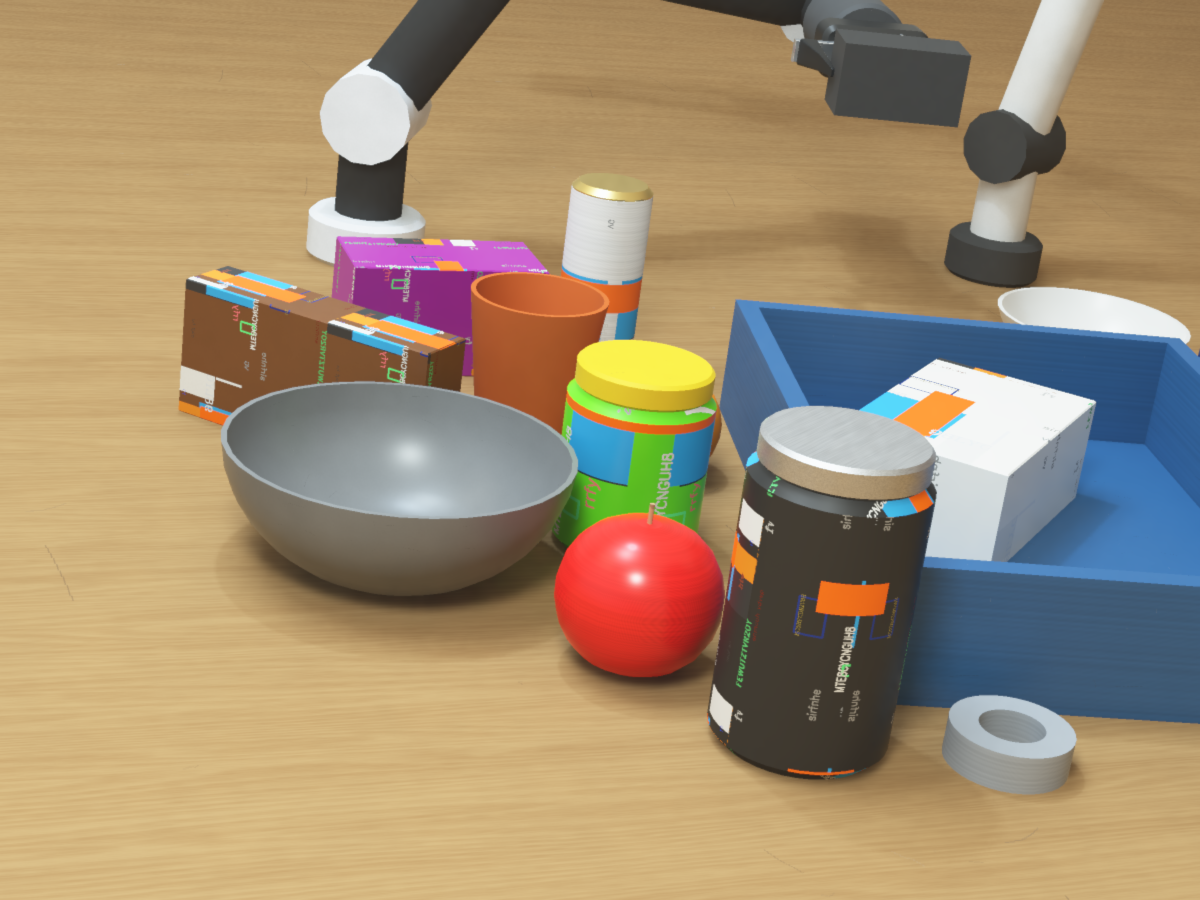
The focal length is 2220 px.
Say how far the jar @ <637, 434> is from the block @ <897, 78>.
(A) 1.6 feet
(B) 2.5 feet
A

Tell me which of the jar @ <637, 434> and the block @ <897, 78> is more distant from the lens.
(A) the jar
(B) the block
B

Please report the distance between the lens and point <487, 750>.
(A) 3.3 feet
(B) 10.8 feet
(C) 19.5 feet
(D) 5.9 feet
A

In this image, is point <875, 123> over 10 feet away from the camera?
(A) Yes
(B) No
B

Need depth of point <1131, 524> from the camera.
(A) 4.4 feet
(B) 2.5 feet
A

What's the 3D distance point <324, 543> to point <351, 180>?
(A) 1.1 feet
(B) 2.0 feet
B

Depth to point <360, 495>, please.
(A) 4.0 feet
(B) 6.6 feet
A

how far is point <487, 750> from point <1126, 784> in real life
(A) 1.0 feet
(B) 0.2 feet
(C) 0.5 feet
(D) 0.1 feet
A

